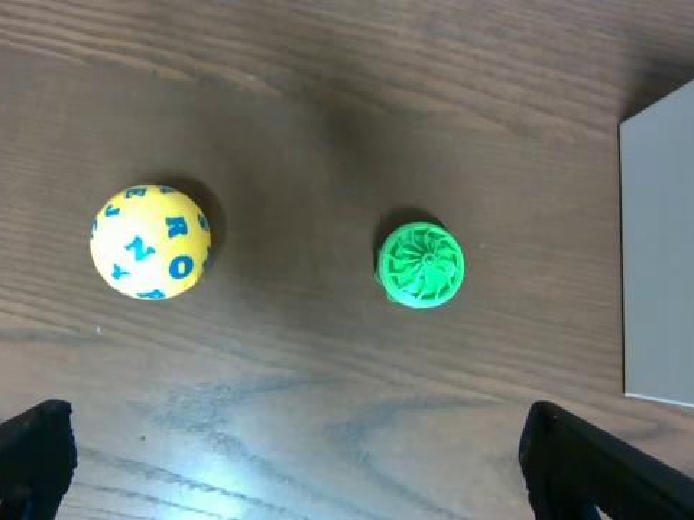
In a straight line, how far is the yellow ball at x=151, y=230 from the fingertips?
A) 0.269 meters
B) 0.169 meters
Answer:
B) 0.169 meters
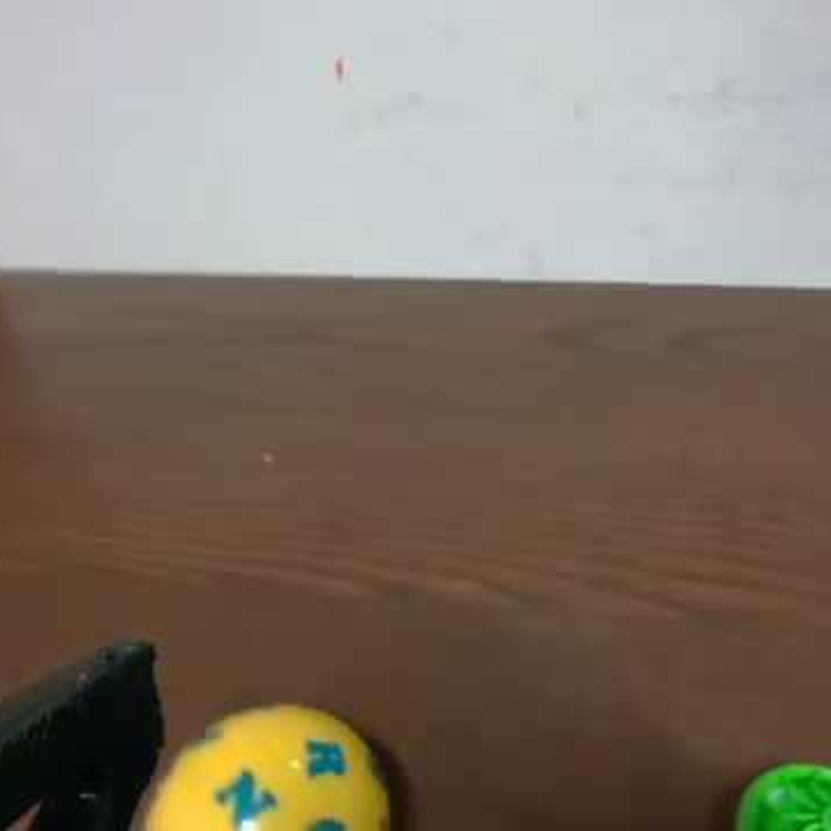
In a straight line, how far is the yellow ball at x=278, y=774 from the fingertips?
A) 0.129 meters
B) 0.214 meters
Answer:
A) 0.129 meters
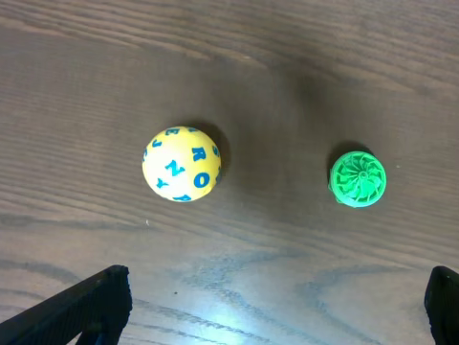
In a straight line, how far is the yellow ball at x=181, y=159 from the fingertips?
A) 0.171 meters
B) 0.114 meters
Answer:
A) 0.171 meters
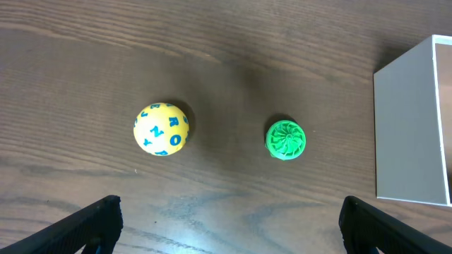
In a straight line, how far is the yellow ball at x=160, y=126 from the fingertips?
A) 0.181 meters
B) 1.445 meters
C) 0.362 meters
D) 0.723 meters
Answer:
A) 0.181 meters
